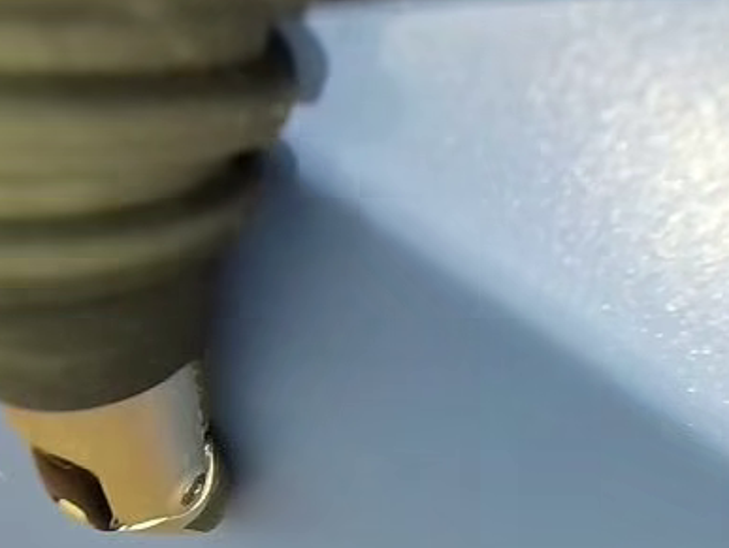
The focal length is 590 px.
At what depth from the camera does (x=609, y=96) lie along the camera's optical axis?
0.217ft

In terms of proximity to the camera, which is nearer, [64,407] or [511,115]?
[511,115]

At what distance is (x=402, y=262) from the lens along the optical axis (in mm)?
87

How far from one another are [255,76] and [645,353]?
6.4 centimetres

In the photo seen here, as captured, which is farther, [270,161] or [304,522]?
[304,522]

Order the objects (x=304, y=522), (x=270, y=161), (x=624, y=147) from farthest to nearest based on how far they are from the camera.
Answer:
(x=304, y=522) > (x=270, y=161) > (x=624, y=147)

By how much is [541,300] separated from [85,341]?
6.8 centimetres

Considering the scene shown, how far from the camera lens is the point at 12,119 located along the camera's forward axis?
66mm

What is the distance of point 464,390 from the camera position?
0.299 feet

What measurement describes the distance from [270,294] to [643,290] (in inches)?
2.23

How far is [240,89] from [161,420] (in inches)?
2.29

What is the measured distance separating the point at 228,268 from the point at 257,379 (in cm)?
2.1

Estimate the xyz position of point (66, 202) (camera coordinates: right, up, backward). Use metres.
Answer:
(-0.038, 0.009, -0.075)

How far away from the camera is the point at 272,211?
9.4cm

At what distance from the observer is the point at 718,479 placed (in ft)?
0.270

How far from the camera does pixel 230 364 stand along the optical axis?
0.356 feet

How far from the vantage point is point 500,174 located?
77 mm

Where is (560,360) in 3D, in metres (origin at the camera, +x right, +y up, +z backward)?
(0.028, -0.012, -0.084)

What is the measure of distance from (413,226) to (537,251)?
0.017m

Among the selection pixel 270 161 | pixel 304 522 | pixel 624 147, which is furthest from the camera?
pixel 304 522

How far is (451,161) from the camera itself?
7.7 cm

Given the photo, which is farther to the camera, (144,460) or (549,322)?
(144,460)

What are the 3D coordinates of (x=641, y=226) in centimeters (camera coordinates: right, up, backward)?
(3.4, 0.6, -7.5)
